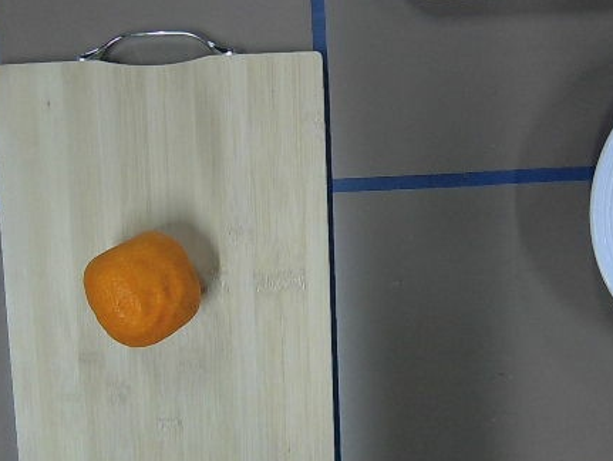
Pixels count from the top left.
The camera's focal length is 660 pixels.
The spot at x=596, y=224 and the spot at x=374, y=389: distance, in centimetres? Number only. 19.7
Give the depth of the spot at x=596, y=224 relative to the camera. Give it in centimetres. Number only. 44.3
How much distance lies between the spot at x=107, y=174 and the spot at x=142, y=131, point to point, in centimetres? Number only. 4.0
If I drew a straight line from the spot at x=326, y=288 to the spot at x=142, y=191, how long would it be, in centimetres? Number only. 14.9
